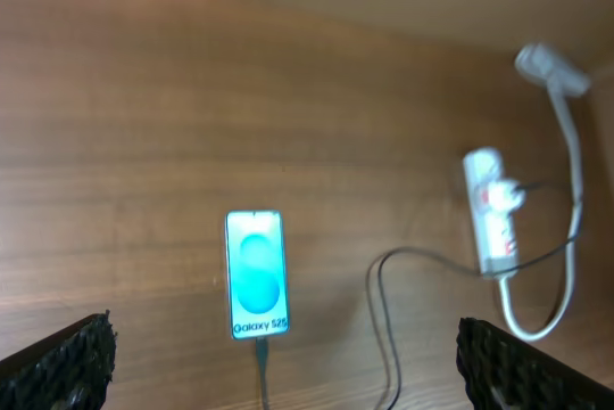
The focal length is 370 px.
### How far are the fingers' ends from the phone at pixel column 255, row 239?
Approximately 35.4 cm.

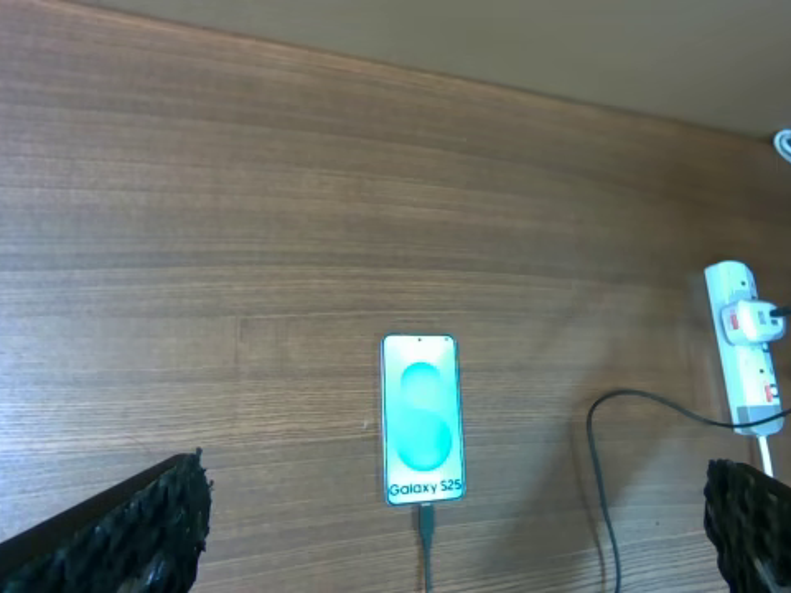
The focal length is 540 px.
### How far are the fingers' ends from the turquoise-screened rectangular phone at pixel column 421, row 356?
Approximately 39.4 cm.

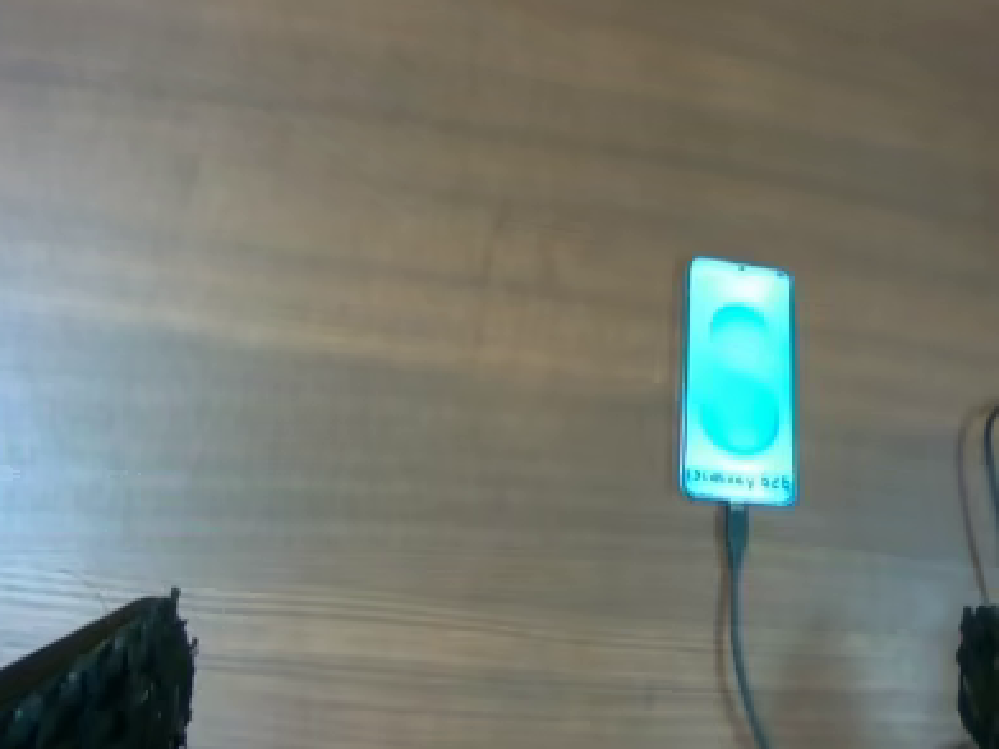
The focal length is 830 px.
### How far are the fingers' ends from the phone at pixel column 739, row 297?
Approximately 42.9 cm.

